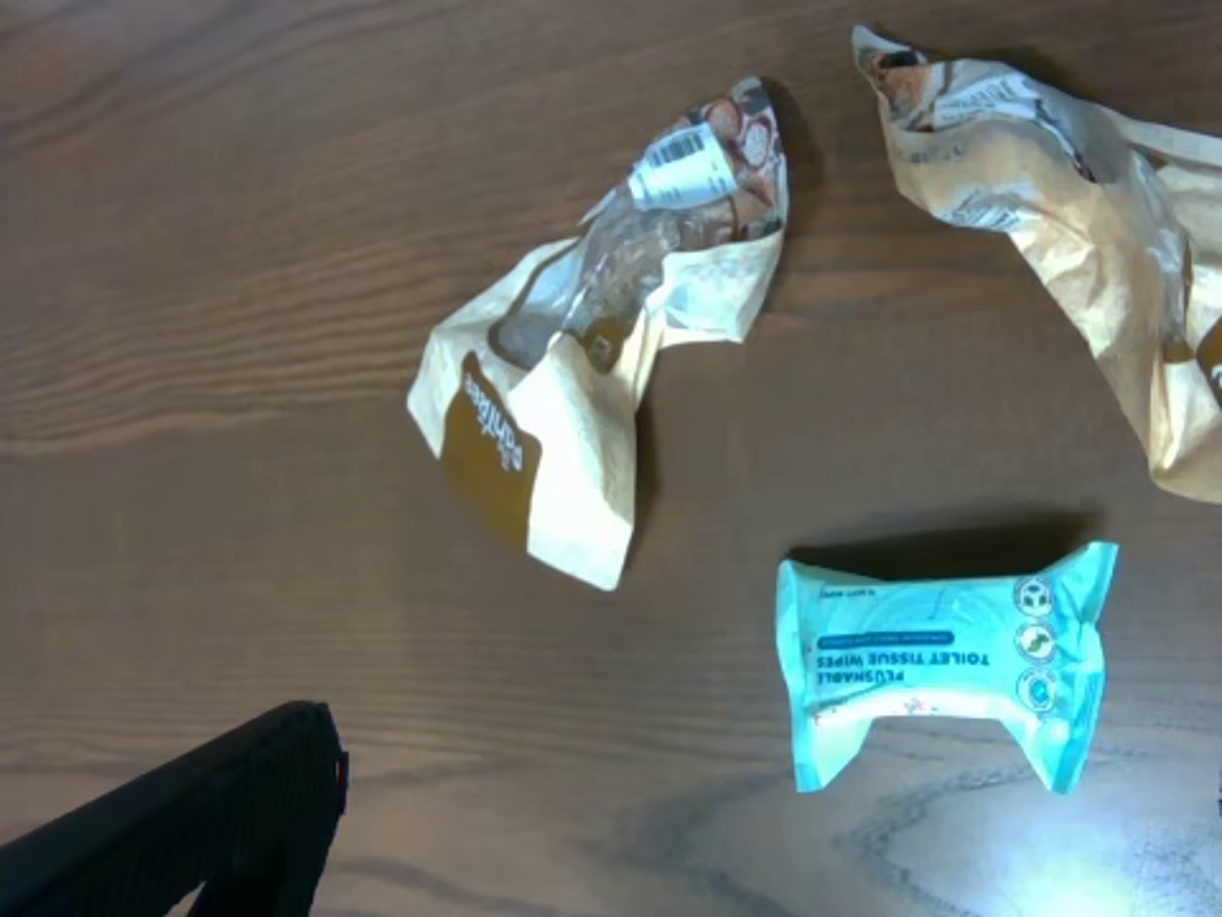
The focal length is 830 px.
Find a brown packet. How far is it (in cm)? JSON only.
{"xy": [563, 408], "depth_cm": 32.0}
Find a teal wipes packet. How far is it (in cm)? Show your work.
Location: (955, 648)
Edges: (782, 668), (1103, 668)
Apparent size = 1103 - 782 = 321 px
True size: about 11.2 cm
Distance from the camera = focal length * true size / apparent size = 830 * 11.2 / 321 = 29.0 cm
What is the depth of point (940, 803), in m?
0.323
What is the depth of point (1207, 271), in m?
0.265
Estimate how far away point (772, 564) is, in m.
0.350
